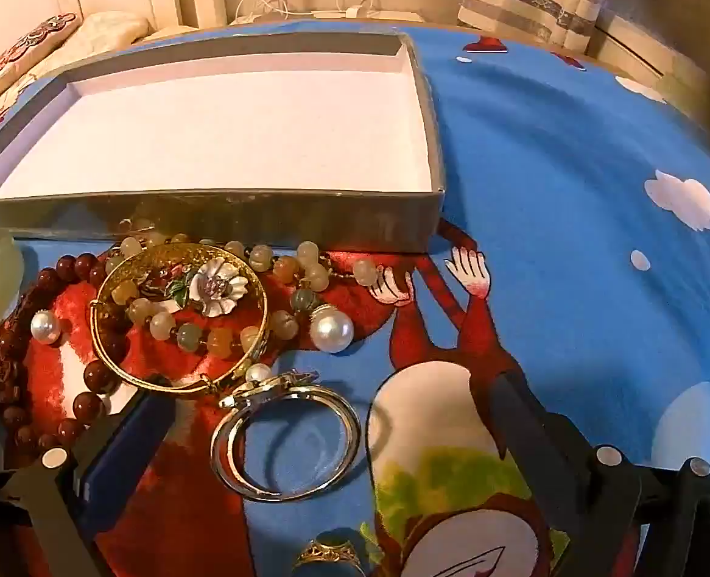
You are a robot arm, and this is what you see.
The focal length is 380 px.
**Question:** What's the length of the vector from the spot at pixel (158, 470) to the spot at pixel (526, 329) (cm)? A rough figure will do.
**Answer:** Approx. 13 cm.

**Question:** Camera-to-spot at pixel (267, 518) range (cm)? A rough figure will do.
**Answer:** Approx. 9 cm.

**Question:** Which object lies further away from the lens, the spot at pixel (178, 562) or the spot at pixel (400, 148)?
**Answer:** The spot at pixel (400, 148).

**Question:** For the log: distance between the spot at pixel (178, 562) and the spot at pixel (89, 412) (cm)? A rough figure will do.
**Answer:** Approx. 6 cm.

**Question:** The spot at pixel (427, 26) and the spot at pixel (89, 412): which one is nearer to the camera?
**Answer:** The spot at pixel (89, 412).

